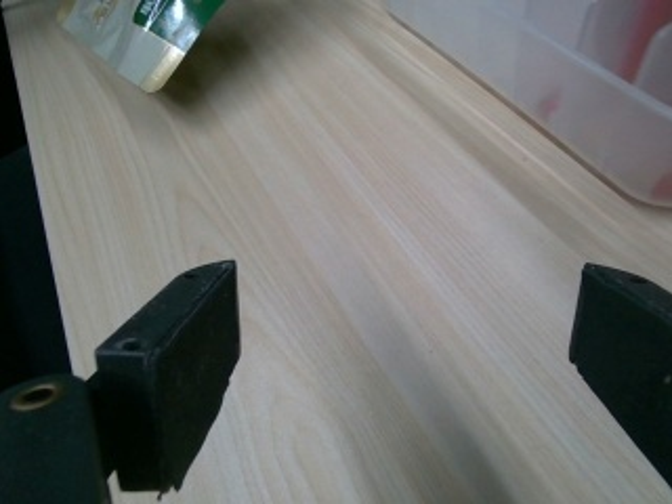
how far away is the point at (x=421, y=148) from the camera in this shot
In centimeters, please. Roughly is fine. 21 cm from the camera.
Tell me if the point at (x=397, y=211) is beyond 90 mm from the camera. yes
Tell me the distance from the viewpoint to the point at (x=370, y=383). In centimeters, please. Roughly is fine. 16 cm from the camera.
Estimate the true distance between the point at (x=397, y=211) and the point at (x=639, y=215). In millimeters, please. Estimated: 91 mm.
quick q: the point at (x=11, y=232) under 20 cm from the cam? no
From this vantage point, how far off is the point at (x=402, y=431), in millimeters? Depth: 146 mm.
